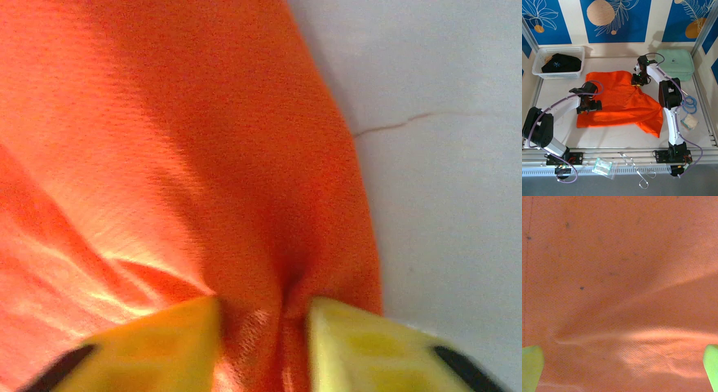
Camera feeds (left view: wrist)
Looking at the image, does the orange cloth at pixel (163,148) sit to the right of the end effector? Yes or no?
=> no
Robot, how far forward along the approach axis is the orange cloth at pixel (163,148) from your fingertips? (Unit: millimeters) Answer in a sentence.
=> The approach-axis offset between the TCP and the orange cloth at pixel (163,148) is 10 millimeters.
